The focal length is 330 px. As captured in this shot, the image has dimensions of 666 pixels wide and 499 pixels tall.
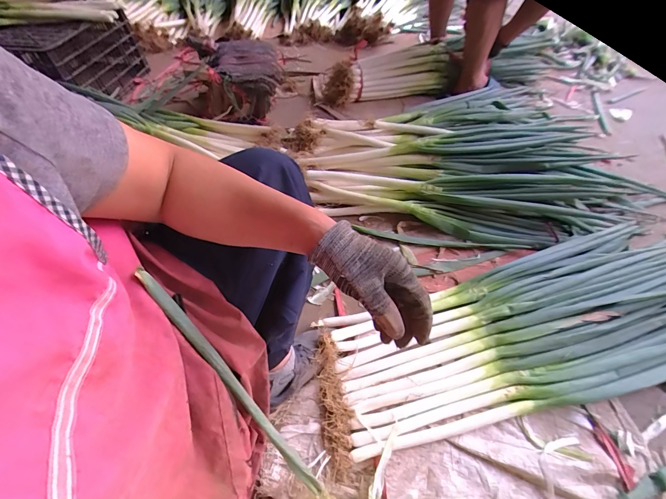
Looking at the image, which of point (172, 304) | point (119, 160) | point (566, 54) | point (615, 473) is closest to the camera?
point (119, 160)

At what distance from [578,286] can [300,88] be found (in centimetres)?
123.6

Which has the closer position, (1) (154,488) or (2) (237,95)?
(1) (154,488)

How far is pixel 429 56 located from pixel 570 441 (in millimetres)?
1249

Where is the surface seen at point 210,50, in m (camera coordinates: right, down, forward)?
(-0.458, -0.748, 1.220)

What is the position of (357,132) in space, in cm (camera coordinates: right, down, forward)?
(7.9, -37.4, 103.5)

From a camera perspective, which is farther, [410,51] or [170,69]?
[170,69]

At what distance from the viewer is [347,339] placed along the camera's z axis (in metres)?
0.67

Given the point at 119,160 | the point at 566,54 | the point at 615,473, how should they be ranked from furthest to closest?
the point at 566,54 → the point at 615,473 → the point at 119,160

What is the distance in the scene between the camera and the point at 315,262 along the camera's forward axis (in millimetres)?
314

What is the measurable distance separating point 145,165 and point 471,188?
2.589 feet

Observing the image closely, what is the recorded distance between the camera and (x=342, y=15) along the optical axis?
178.0 cm

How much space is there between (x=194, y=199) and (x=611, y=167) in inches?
50.26

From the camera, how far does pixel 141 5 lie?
68.10 inches

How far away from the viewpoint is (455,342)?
681 millimetres

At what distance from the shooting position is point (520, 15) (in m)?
1.05

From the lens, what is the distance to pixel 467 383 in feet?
2.10

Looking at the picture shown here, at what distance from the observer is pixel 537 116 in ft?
3.32

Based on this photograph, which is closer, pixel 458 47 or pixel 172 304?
pixel 172 304

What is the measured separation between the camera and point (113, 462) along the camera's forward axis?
20.7 cm

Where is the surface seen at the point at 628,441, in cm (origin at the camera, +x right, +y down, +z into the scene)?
(53.0, 34.3, 58.1)

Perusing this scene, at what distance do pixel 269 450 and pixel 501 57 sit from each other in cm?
143.8

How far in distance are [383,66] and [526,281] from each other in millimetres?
911
